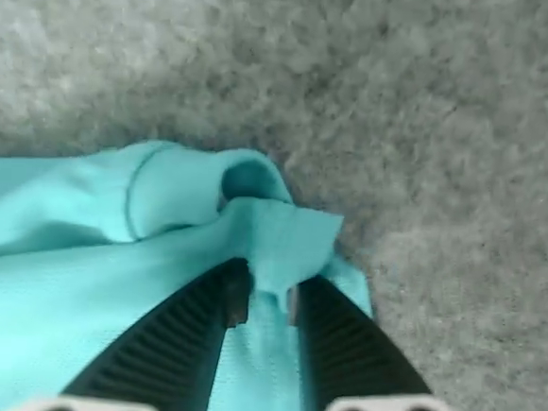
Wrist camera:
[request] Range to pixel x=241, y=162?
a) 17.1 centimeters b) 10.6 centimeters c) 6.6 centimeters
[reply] b)
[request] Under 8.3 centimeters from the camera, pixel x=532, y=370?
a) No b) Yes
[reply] a)
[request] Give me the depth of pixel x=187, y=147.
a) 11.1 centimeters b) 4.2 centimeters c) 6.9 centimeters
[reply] a)
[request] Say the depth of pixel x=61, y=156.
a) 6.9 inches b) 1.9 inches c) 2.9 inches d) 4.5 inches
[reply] d)
